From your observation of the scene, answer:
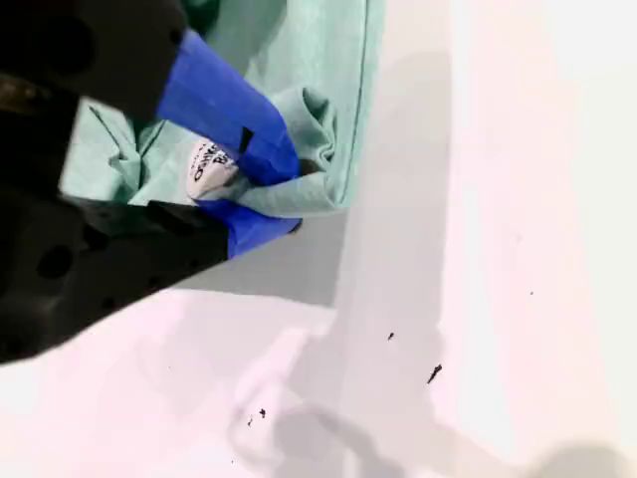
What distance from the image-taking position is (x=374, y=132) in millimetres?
155

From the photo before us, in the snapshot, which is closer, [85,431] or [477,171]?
[477,171]

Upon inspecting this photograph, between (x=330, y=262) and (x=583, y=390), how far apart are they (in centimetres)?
8.8

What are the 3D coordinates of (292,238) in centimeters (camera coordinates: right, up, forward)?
(-2.0, -0.4, 17.2)

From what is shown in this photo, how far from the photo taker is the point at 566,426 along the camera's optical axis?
0.118m

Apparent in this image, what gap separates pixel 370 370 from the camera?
0.484 ft

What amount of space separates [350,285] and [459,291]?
0.129 ft

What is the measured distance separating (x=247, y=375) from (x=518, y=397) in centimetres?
10.4

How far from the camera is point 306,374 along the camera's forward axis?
6.35 inches

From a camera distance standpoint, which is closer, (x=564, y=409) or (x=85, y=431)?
(x=564, y=409)

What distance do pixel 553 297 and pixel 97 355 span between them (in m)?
0.226

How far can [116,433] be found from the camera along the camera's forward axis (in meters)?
0.219

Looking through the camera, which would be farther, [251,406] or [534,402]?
[251,406]

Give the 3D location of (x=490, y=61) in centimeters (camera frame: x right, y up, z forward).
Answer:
(4.7, 5.8, 13.6)

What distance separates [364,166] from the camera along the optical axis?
0.156 m

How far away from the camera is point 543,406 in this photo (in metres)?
0.121

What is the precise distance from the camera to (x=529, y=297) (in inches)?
4.91

